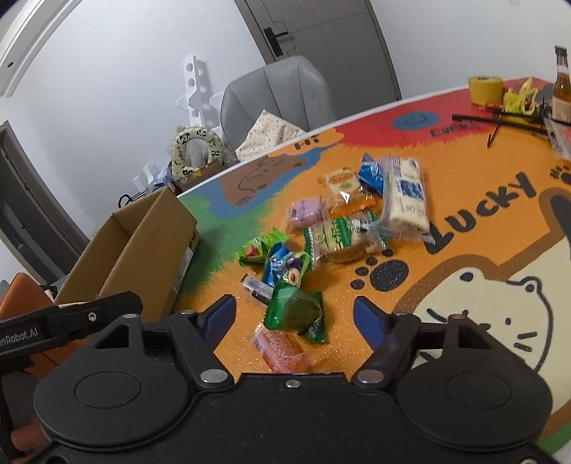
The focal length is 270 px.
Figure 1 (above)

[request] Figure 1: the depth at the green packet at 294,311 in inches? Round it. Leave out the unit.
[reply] 8
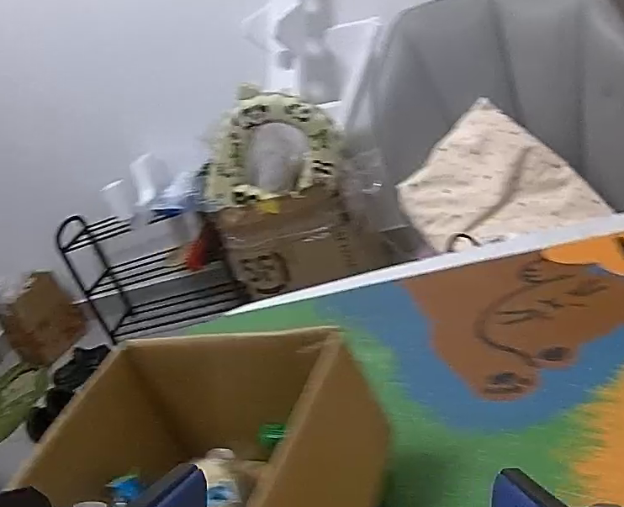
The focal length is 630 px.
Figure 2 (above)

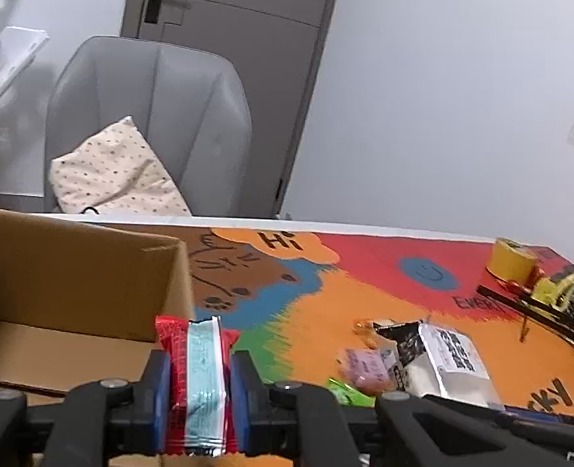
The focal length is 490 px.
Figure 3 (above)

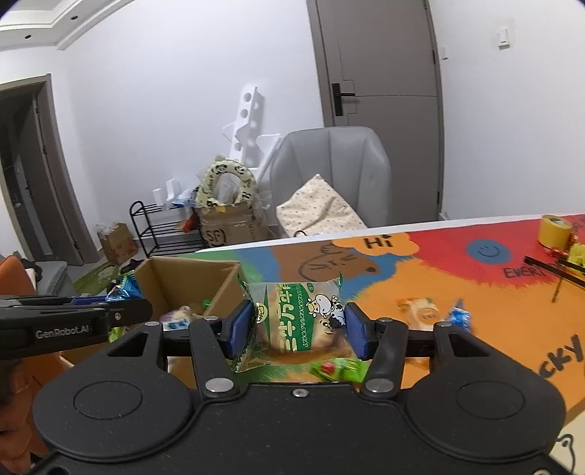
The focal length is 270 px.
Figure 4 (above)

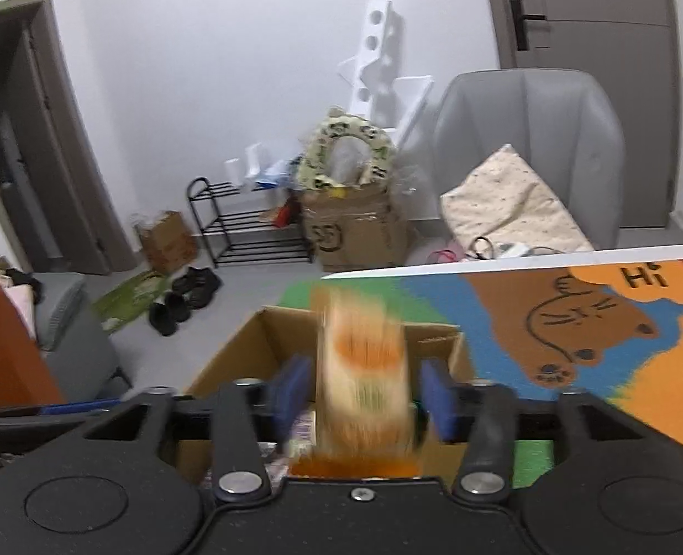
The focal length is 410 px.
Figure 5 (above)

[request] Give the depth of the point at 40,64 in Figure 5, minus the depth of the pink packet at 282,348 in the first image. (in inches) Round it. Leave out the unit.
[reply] 64
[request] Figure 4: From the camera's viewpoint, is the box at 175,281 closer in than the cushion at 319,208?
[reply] yes
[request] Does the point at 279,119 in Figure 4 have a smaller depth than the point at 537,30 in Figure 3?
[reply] no
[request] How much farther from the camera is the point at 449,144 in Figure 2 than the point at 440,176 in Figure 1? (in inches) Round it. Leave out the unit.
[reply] 29
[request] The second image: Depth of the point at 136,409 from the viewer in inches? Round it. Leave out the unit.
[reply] 15
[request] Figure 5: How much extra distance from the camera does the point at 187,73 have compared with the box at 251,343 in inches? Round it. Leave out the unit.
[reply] 64
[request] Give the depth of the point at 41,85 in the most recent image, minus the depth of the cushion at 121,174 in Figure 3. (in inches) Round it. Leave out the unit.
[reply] 35
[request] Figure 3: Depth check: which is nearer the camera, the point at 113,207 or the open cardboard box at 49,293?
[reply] open cardboard box at 49,293
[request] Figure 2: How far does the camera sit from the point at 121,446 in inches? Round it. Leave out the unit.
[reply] 14
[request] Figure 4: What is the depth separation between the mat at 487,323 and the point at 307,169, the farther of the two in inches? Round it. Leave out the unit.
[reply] 31
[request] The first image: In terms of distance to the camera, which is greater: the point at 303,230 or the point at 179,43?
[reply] point at 179,43
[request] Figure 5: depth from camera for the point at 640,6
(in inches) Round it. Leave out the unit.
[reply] 44
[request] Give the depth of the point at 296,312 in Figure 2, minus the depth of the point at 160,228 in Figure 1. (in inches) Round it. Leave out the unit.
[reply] 10
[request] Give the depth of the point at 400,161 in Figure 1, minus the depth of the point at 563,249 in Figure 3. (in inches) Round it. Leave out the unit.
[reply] -30
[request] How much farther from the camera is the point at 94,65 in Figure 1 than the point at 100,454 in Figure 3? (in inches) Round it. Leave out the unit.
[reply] 51
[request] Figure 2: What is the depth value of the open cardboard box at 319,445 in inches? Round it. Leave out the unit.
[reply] 11
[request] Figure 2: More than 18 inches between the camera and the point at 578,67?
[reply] yes
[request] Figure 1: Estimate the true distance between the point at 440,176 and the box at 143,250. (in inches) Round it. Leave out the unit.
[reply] 15
